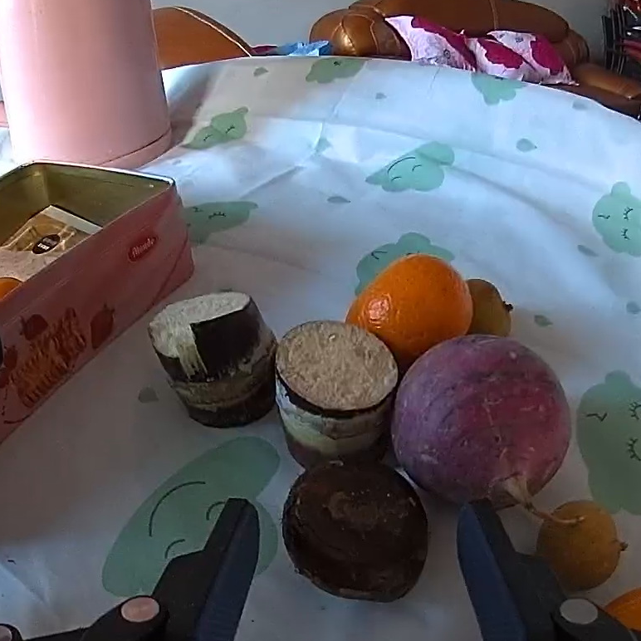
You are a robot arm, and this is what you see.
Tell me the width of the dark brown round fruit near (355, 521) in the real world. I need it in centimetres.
3.7 centimetres
